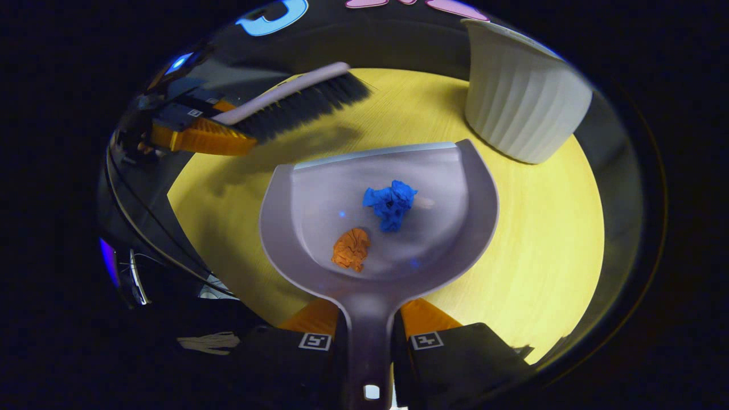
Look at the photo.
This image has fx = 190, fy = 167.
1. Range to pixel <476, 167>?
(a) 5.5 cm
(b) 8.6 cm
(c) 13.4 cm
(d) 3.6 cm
(c) 13.4 cm
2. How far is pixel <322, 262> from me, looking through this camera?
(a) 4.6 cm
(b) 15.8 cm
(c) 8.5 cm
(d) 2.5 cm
(b) 15.8 cm
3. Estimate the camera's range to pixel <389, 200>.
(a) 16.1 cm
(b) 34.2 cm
(a) 16.1 cm
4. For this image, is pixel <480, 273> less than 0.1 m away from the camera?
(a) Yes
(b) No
(b) No
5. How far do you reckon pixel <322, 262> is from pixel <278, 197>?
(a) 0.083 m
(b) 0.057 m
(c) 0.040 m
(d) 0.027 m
(a) 0.083 m
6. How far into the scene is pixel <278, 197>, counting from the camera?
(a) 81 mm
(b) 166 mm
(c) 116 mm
(b) 166 mm
